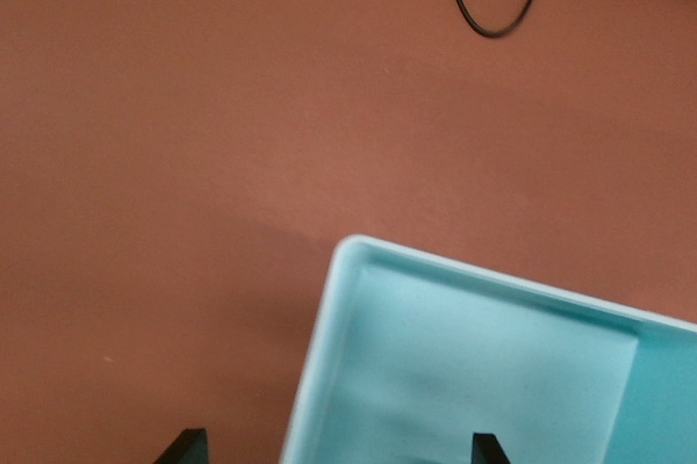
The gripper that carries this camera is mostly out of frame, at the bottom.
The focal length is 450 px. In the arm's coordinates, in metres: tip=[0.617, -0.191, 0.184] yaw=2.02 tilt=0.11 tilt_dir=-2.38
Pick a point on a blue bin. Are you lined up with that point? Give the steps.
Blue bin: at (347, 383)
Going straight down, the gripper lands at: (365, 352)
Error right in the picture ≈ -0.014 m
Error up in the picture ≈ -0.023 m
Picture right, in the arm's axes = (cos(yaw), sin(yaw)) = (cos(2.02), sin(2.02)) = (-0.434, 0.901)
Picture up, in the arm's axes = (-sin(yaw), cos(yaw)) = (-0.901, -0.434)
Move = error right × picture right + error up × picture up = -0.014 × (-0.434, 0.901) + (-0.023) × (-0.901, -0.434) = (0.027, -0.003) m
New position = tip + move = (0.617, -0.191) + (0.027, -0.003) = (0.644, -0.194) m
Distance to move = √(0.027² + (-0.003)²) = 0.027 m
Lined up (within 0.02 m)? 0.027 ≥ 0.02, so no
